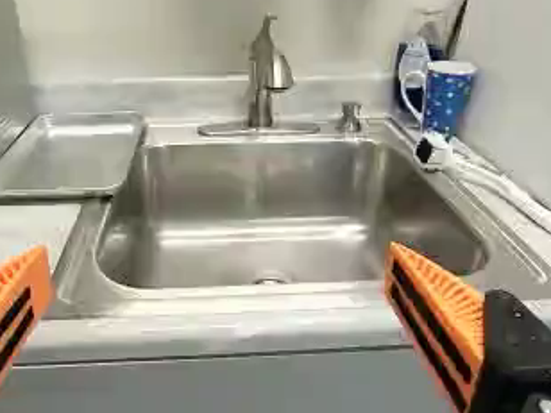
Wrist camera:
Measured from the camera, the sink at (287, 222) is 873 mm away.
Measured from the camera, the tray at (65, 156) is 691 mm away.
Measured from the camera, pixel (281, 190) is 852 mm away.
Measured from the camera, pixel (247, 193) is 844 mm away.
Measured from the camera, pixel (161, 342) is 443 mm away.
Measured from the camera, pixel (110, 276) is 512 mm away.
